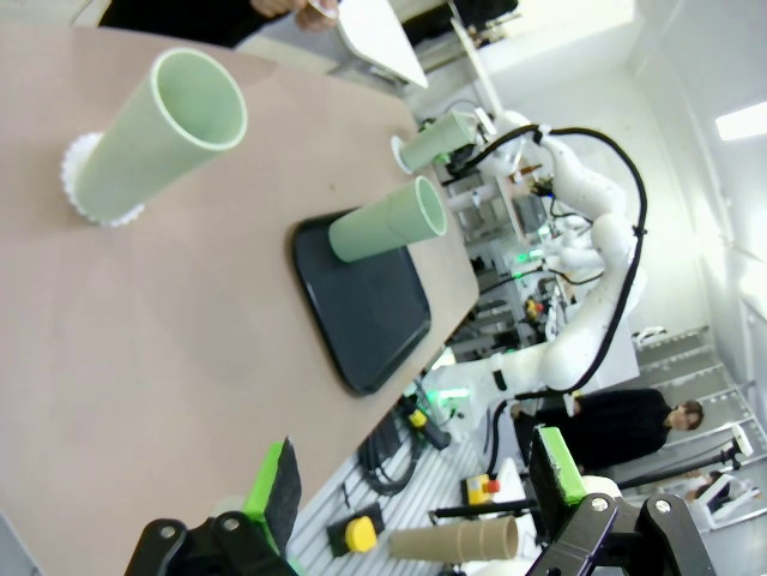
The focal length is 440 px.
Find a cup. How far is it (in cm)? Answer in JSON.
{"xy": [409, 216], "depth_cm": 56.3}
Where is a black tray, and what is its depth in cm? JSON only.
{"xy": [368, 303], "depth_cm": 69.4}
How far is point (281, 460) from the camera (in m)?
0.119
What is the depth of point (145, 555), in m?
0.075
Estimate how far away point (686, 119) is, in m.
3.248
